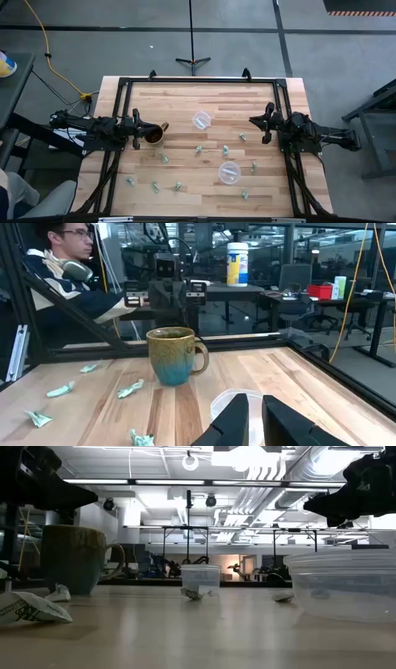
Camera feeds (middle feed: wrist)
The mug @ x=173, y=354 — how wide is it in reality? Round it. Tell me briefly. Answer: I'd say 12 cm.
